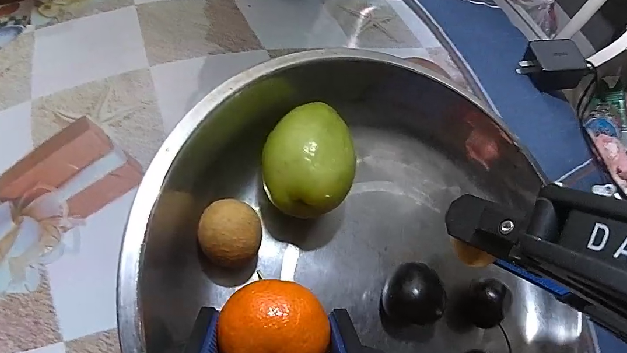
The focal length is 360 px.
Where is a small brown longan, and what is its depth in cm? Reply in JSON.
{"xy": [230, 233], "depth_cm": 12.7}
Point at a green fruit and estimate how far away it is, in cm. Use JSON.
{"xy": [308, 161], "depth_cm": 13.2}
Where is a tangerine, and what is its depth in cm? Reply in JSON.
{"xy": [273, 332], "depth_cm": 9.8}
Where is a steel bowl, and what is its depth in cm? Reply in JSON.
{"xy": [170, 186], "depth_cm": 11.7}
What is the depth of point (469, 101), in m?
0.171
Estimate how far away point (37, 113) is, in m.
0.146
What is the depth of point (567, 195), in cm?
6.0
